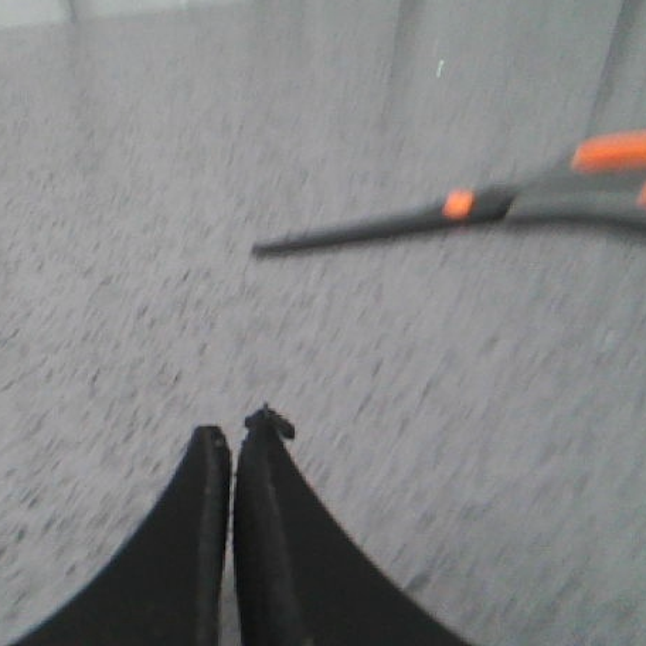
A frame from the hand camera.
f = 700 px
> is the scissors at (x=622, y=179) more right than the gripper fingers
yes
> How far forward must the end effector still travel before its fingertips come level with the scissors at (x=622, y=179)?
The scissors at (x=622, y=179): 18.3 cm.
